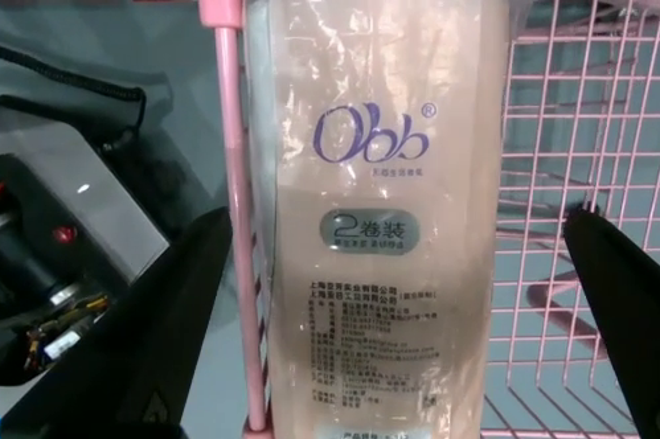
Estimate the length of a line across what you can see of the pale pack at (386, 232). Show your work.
Real span ≈ 7.0 cm
Endpoints: (266, 232), (495, 232)
Span in pixels = 495 - 266 = 229 px
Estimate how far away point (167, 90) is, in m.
0.799
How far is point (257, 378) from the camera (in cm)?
17.9
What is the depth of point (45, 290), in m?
0.712
